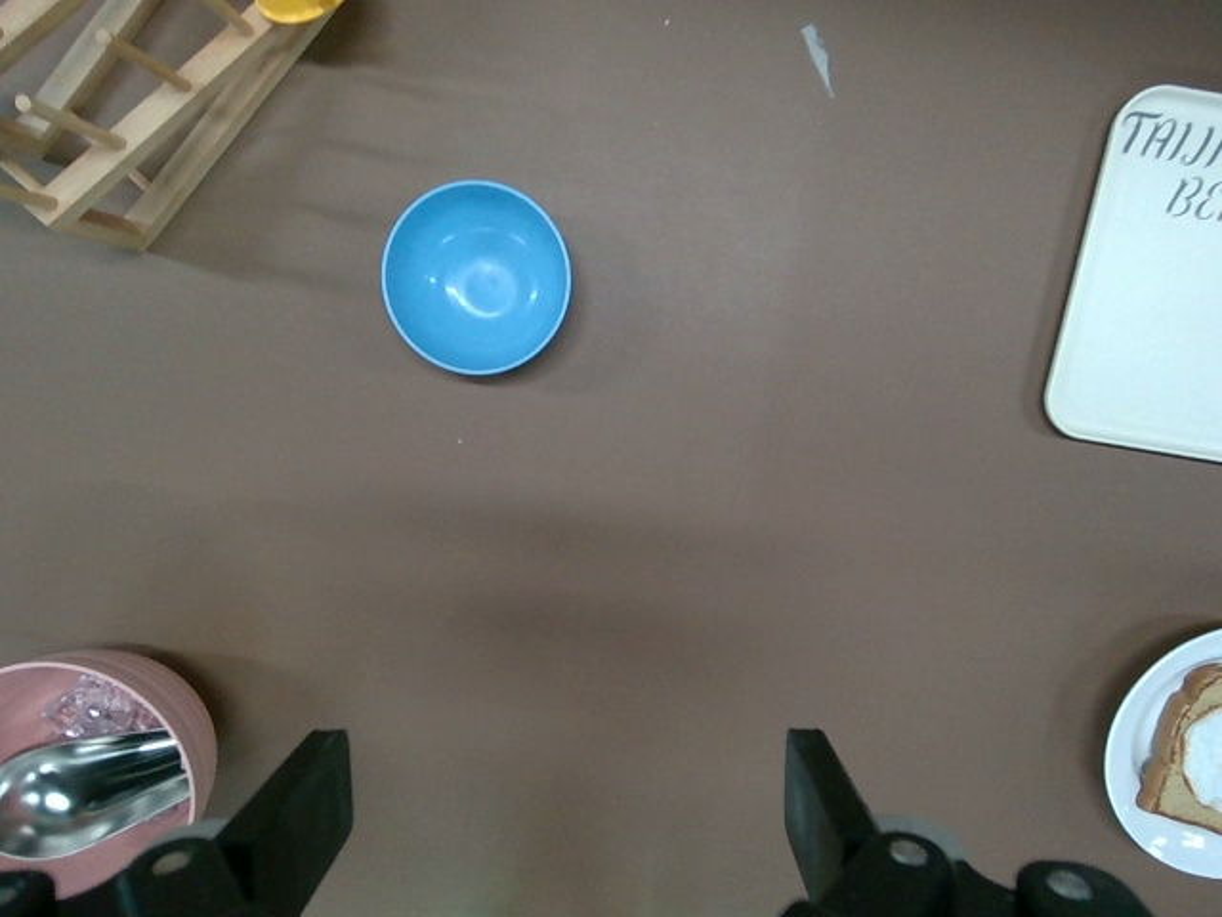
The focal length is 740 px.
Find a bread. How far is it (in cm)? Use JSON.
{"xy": [1180, 778], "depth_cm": 59.6}
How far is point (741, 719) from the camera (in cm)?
62.5
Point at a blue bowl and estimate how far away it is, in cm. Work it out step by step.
Pixel: (478, 276)
Edge pixels: (476, 180), (476, 373)
Size in pixels = 373 - 180 = 193 px
Actual size ≈ 13.5 cm
Depth = focal length * actual size / size in pixels = 740 * 13.5 / 193 = 51.8 cm
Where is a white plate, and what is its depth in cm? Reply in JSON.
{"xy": [1190, 849], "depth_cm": 61.9}
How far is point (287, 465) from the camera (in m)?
0.595
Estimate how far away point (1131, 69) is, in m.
0.546
